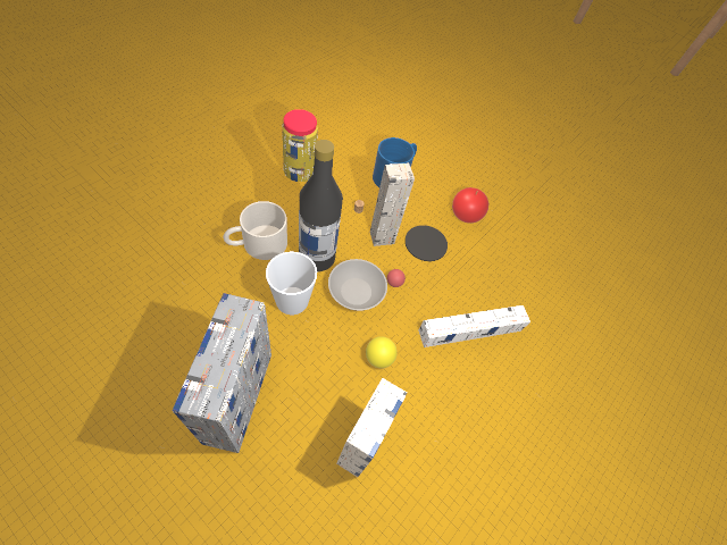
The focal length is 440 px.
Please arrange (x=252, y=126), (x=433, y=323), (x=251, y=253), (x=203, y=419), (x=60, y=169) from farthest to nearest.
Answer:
1. (x=252, y=126)
2. (x=60, y=169)
3. (x=251, y=253)
4. (x=433, y=323)
5. (x=203, y=419)

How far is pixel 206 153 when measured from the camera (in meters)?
1.047

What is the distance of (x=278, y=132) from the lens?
1116 mm

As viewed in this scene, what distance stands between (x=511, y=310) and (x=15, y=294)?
0.923 meters

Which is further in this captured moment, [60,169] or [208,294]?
[60,169]

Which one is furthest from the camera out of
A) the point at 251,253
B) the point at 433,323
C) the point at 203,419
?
the point at 251,253

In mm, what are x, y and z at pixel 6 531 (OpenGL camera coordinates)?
(-500, -363, -622)

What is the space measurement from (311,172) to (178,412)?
632 mm

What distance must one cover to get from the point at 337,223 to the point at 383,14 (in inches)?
40.29

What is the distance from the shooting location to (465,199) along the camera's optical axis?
0.980 metres

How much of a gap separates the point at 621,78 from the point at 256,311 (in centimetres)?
145.9

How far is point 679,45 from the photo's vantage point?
1.614 meters

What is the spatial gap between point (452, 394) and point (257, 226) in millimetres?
522

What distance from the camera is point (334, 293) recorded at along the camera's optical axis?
0.868 m

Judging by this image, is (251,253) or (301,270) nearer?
(301,270)

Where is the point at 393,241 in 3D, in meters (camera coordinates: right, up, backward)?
(0.065, 0.068, -0.963)

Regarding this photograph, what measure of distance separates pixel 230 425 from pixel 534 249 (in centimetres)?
75.3

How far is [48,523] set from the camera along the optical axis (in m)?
0.633

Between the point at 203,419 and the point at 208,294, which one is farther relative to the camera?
the point at 208,294

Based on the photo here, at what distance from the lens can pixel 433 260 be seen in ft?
3.151

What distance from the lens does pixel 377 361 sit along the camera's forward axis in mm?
780

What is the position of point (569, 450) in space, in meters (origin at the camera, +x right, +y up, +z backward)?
(0.362, -0.312, -0.782)

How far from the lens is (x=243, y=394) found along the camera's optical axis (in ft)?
2.104
